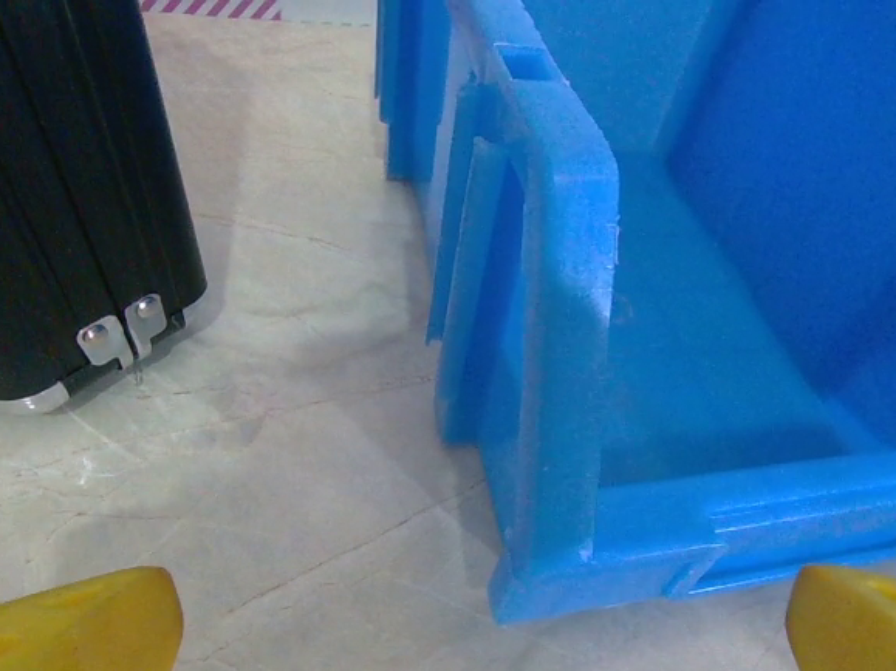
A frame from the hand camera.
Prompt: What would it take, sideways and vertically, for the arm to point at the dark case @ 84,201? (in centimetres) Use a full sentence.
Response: Getting the TCP in line with the dark case @ 84,201 takes 8.7 cm left and 4.8 cm up.

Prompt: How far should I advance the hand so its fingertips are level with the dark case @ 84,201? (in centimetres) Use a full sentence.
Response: The along-axis distance from the fingertips to the dark case @ 84,201 works out to 6.7 cm.

